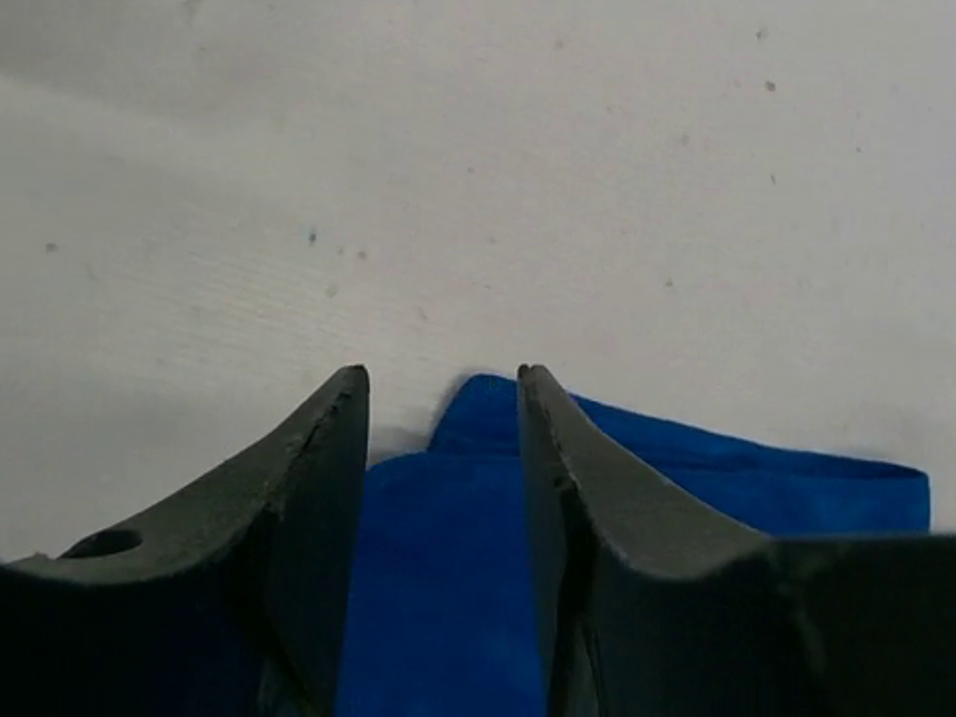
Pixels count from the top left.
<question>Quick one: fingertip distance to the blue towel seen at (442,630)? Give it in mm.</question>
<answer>That's about 148mm.</answer>
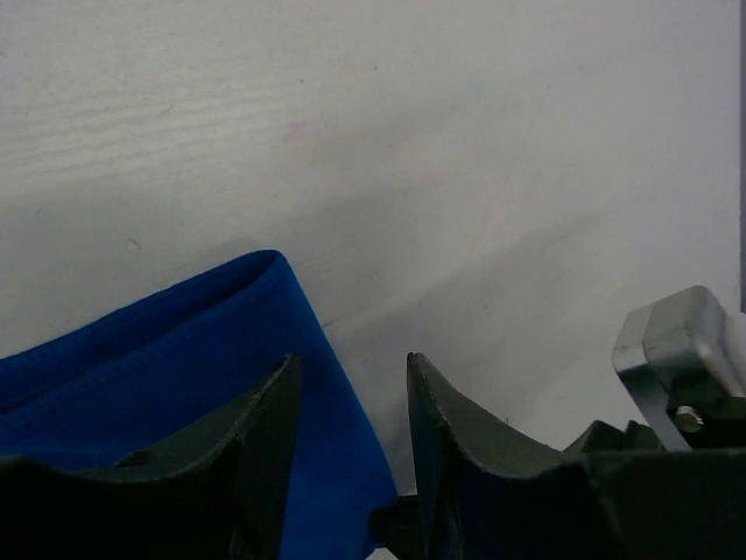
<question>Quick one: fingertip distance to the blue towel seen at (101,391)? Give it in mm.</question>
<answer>That's about 86mm.</answer>
